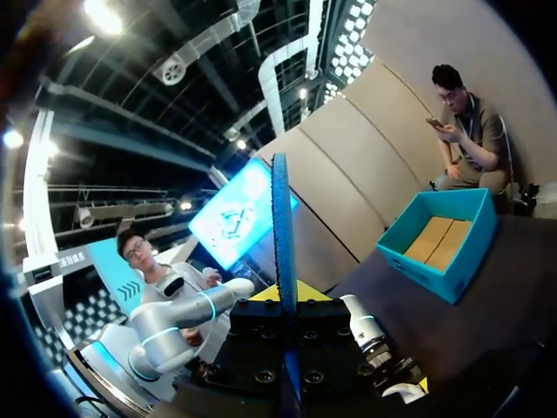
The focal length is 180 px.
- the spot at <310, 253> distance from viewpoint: 7 feet
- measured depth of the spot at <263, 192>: 6 feet
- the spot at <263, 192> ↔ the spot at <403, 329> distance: 5 feet
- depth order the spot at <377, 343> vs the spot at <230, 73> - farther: The spot at <230, 73>
